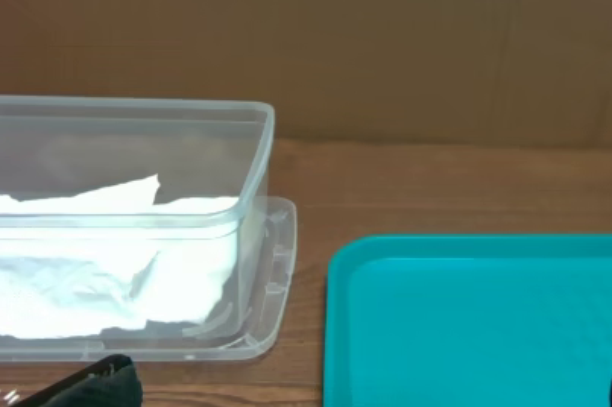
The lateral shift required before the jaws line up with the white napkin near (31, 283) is 0.217 m left.
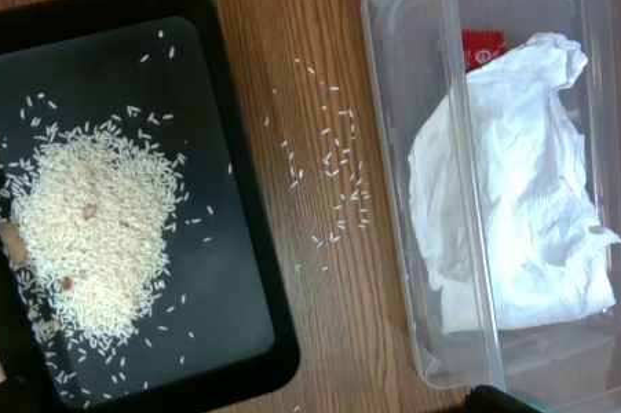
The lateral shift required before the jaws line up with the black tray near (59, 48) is 0.125 m left.
